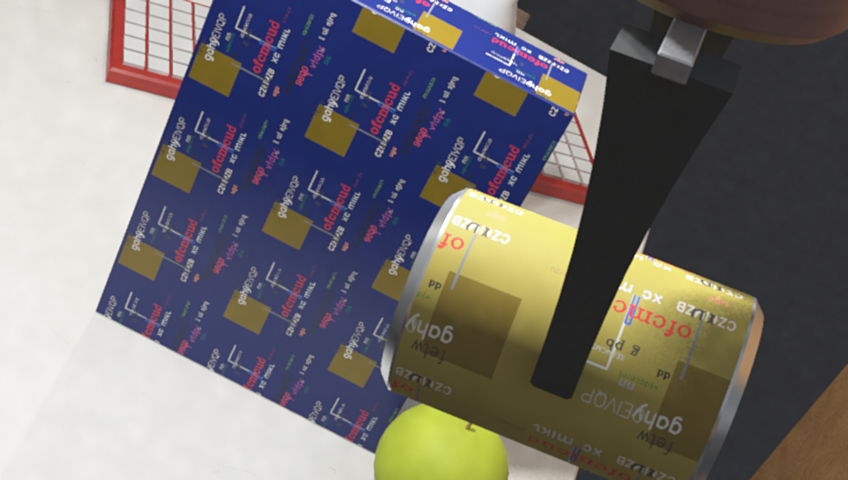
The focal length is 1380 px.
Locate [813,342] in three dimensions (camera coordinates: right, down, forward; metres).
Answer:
(0.751, 0.198, 2.667)

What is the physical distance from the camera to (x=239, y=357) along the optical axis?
848 millimetres

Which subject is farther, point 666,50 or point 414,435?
point 414,435

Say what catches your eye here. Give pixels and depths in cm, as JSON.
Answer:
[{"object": "can", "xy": [632, 372], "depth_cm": 42.6}]

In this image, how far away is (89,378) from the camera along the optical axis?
81.4cm

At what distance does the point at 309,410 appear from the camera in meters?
0.857

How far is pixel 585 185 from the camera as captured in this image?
1186mm

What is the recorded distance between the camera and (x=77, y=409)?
793 mm

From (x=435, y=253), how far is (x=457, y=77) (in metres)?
0.289

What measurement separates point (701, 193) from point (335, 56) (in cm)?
229.8

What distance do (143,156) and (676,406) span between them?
2.104 ft

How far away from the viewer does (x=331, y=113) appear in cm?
74.2

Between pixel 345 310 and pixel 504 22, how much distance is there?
207 millimetres

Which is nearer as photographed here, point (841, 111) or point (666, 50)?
point (666, 50)

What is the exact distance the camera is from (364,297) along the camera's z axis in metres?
0.801

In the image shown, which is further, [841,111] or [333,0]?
[841,111]

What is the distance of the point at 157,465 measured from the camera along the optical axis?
0.786m

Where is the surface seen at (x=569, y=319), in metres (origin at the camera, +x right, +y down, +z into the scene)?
(0.043, 0.024, 0.411)
